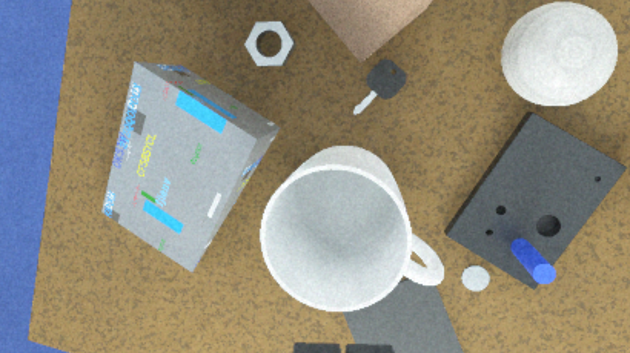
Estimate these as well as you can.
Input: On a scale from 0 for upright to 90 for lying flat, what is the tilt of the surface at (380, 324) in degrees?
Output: 90°
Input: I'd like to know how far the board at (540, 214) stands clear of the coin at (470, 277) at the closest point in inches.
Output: 0.3 inches
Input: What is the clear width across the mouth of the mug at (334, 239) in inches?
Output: 3.2 inches
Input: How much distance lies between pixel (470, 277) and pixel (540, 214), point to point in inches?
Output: 2.7 inches
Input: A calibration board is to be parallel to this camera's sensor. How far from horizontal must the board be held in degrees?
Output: 12°
